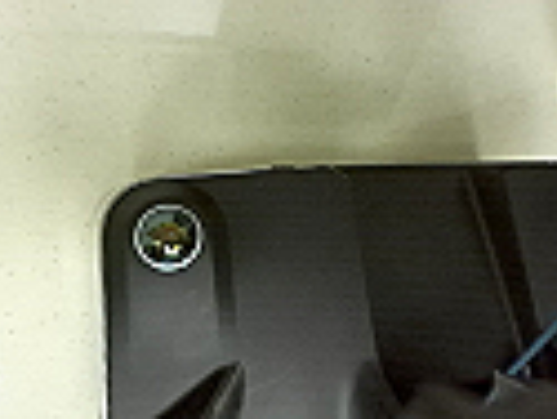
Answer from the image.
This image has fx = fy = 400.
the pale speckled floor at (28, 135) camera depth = 0.585 m
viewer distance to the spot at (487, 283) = 0.443 m
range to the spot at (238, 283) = 0.350 m
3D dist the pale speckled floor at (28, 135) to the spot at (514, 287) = 0.654 m
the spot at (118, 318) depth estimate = 0.325 m
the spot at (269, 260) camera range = 0.359 m
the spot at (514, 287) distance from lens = 0.431 m
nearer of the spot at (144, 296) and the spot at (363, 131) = the spot at (144, 296)
